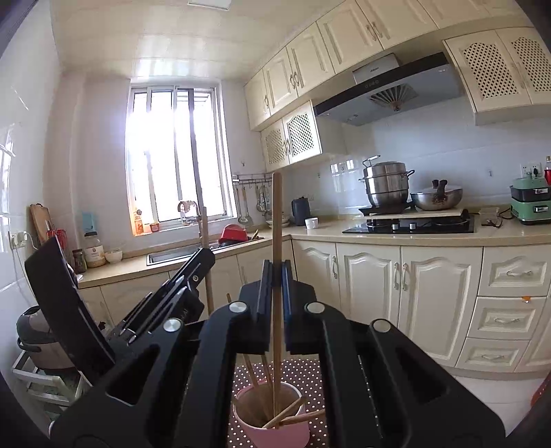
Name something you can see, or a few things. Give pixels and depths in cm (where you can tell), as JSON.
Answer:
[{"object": "bright window", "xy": [176, 155]}, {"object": "wooden chopstick", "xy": [276, 241]}, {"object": "black hob", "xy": [413, 226], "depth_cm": 88.6}, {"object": "dark kettle", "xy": [300, 211], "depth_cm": 183.5}, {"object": "green appliance", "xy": [530, 203]}, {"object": "sink", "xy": [179, 255]}]

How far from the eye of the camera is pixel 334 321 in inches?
2.72

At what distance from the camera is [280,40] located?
136.3 centimetres

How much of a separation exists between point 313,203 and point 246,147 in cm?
86.3

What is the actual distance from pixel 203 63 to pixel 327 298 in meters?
2.184

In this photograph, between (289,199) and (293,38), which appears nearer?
(293,38)

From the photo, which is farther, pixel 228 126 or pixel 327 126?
pixel 228 126

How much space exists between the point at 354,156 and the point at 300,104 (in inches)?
23.99

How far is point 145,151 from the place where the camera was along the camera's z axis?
152.3 cm

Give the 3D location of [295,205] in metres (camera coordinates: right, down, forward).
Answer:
(0.162, -0.059, 1.854)

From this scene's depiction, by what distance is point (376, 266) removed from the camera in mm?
982

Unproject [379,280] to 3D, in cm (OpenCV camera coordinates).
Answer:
(53.0, 35.4, 97.0)

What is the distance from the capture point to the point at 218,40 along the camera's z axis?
1229mm

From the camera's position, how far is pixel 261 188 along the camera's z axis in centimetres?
206.9

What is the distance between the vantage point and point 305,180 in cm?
214.4

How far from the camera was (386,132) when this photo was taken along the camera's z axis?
4.393ft

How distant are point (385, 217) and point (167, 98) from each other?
2.091 m

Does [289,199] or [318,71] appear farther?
[289,199]
